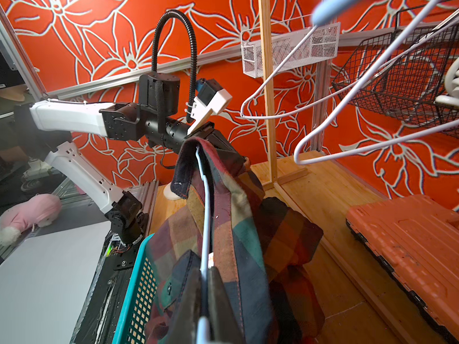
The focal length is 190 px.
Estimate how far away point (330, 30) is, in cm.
54.0
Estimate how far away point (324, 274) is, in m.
0.42
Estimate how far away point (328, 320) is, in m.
0.36
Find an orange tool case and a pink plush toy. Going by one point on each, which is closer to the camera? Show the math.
Orange tool case: pixel (417, 237), depth ≈ 38.9 cm
Pink plush toy: pixel (38, 210), depth ≈ 73.0 cm
Depths: 38.9 < 73.0
Closer: orange tool case
